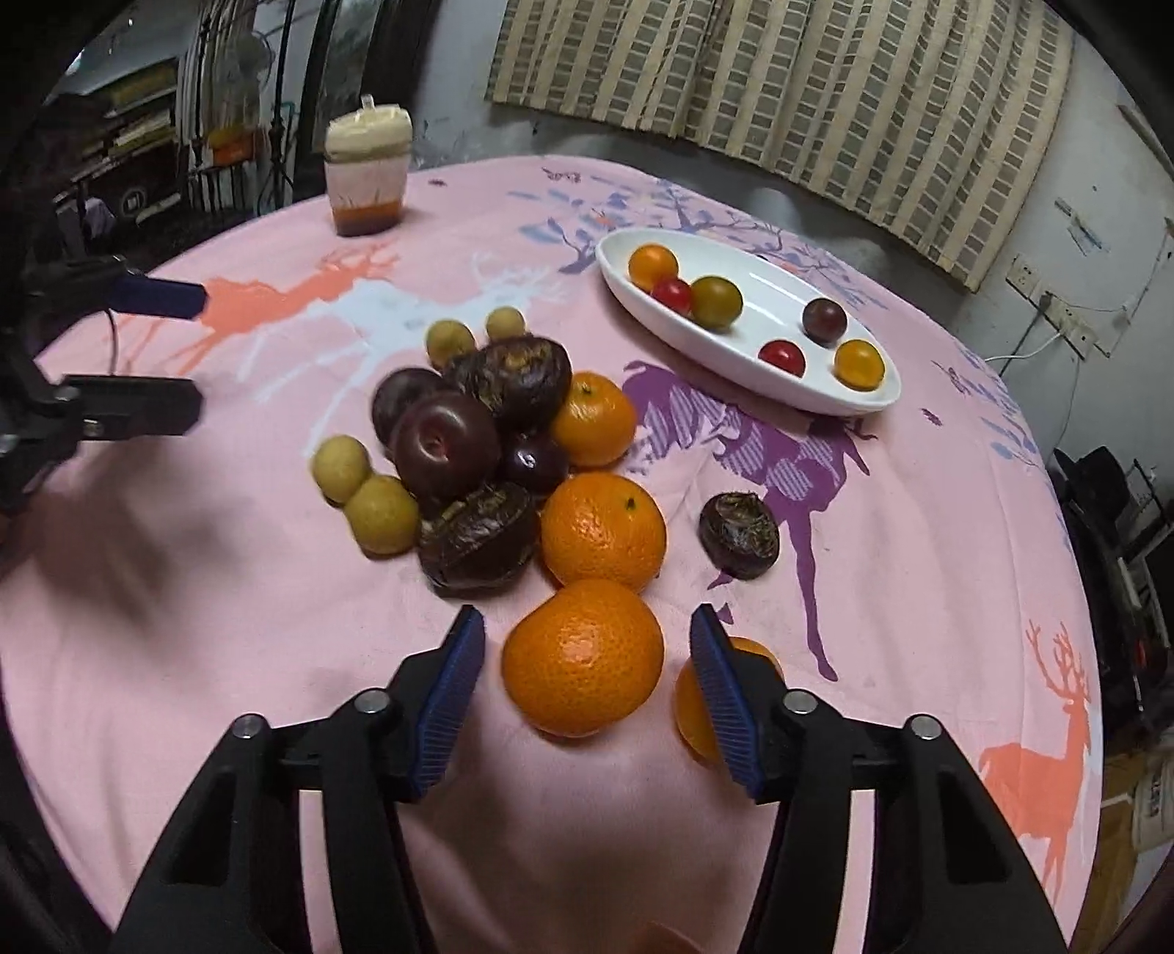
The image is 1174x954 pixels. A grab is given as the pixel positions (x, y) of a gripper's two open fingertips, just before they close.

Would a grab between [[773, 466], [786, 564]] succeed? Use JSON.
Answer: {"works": false, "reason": "slips"}

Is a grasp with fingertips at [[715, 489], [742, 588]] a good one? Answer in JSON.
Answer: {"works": true}

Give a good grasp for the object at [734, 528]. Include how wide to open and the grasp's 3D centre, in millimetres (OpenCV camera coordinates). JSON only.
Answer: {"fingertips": [[682, 493], [793, 581]], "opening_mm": 60, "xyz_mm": [61, 15, 179]}

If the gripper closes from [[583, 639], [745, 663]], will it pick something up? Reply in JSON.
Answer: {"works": false, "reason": "finger_hits_object"}

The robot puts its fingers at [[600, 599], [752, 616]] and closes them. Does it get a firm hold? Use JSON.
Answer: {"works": false, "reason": "finger_hits_object"}

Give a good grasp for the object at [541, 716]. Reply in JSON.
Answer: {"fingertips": [[480, 625], [664, 729]]}

